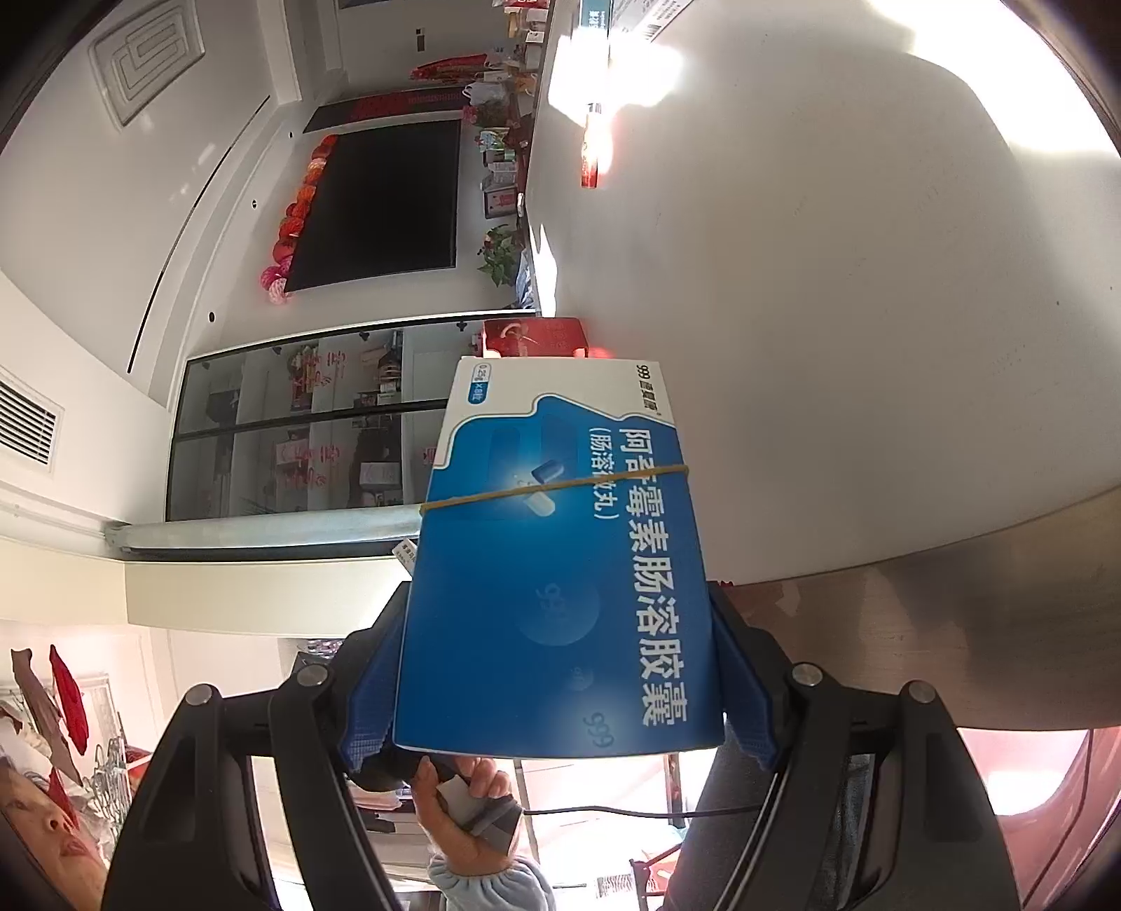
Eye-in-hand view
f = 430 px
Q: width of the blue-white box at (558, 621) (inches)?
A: About 2.9 inches
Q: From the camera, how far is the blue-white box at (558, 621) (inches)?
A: About 3.9 inches
